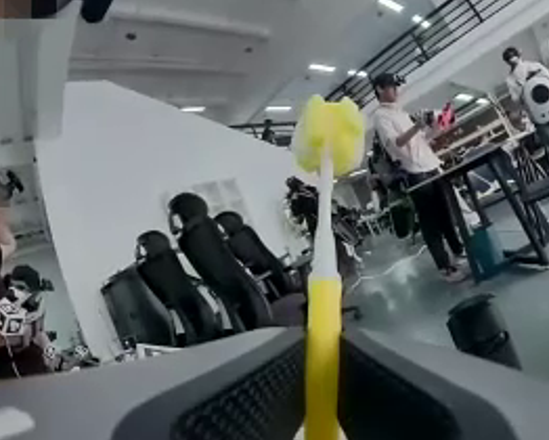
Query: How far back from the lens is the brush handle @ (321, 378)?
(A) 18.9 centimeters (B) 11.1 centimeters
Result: (B) 11.1 centimeters
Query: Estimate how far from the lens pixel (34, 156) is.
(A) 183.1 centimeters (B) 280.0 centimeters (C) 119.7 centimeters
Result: (B) 280.0 centimeters
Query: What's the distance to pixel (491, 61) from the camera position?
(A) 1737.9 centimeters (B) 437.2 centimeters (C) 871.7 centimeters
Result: (B) 437.2 centimeters
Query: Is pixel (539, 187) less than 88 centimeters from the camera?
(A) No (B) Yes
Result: (A) No
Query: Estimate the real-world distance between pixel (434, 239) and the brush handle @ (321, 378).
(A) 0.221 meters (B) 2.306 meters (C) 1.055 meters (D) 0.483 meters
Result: (B) 2.306 meters
